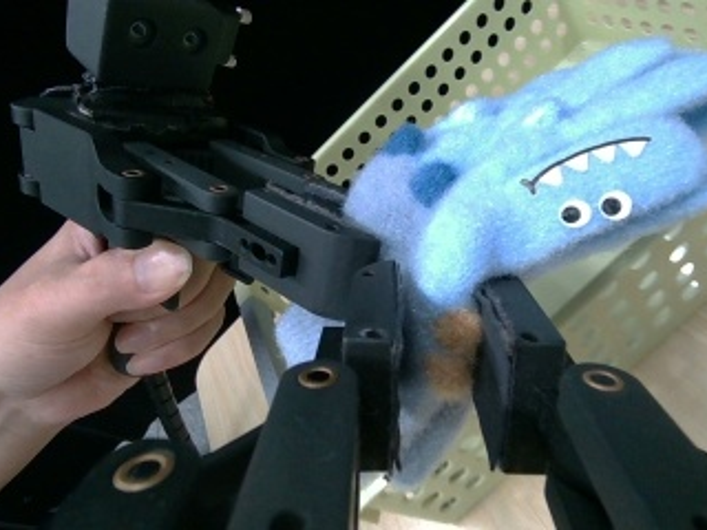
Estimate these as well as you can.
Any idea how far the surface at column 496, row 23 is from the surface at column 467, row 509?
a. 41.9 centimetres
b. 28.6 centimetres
b
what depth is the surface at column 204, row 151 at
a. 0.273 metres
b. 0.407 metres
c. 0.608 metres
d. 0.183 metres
d
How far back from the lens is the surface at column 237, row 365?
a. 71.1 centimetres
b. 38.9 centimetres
b
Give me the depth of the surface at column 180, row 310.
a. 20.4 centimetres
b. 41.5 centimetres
a
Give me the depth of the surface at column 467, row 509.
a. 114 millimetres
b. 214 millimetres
b
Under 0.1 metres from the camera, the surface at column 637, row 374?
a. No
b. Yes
a
